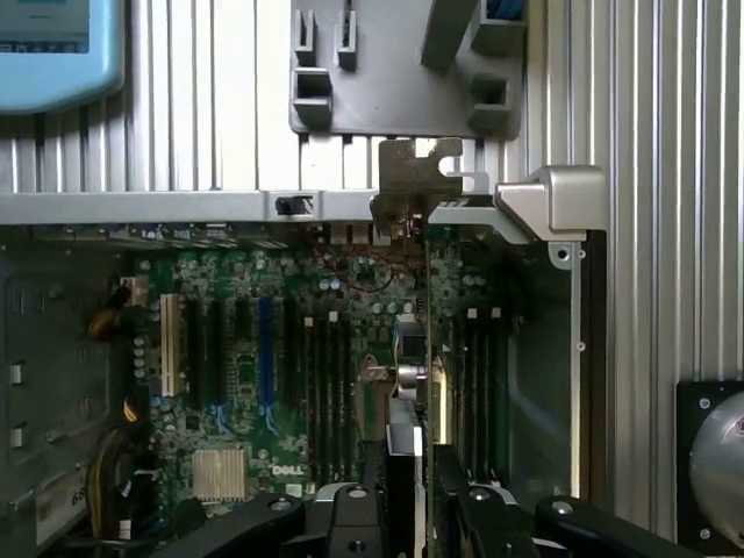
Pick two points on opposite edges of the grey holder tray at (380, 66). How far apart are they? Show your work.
True size ≈ 20.7 cm
Edges: (291, 63), (522, 70)
Size in pixels = √((522 - 291)² + (70 - 63)²) = 231 px
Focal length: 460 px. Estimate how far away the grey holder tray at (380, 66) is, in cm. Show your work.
Depth = focal length × true size / size in pixels = 460 × 20.7 / 231 = 41.2 cm
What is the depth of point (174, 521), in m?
0.339
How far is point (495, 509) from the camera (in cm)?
9.1
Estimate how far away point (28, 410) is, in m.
0.281
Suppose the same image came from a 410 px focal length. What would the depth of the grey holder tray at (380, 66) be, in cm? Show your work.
Depth = focal length × true size / size in pixels = 410 × 20.7 / 231 = 36.7 cm
